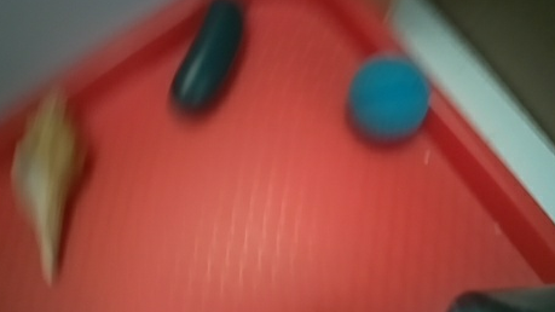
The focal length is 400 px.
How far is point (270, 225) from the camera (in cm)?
20.8
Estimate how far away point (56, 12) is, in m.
0.189
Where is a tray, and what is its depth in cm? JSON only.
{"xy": [236, 235], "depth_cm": 20.7}
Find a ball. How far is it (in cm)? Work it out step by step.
Position in the image: (388, 90)
Edges: (389, 56), (389, 140)
Size in the image = 140 - 56 = 84 px
Actual size ≈ 4.1 cm
Depth = focal length * actual size / size in the image = 400 * 4.1 / 84 = 19.5 cm
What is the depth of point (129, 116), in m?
0.218
